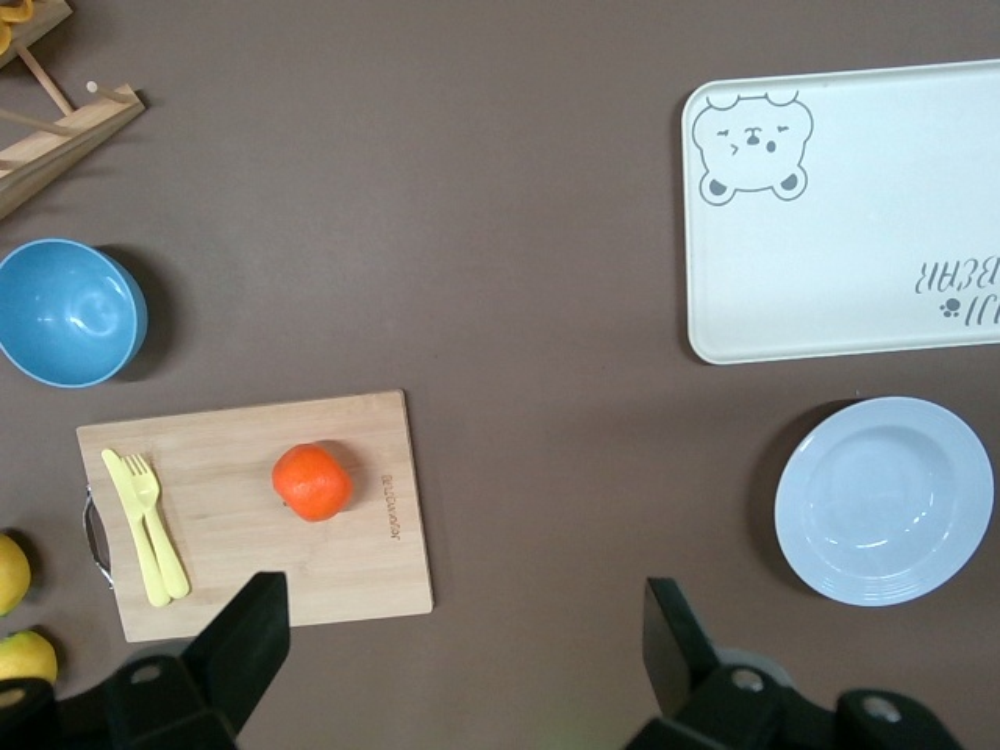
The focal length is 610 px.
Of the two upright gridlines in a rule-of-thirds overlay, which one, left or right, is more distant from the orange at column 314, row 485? right
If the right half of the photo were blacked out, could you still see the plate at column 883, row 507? no
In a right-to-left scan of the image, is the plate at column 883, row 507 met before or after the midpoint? before
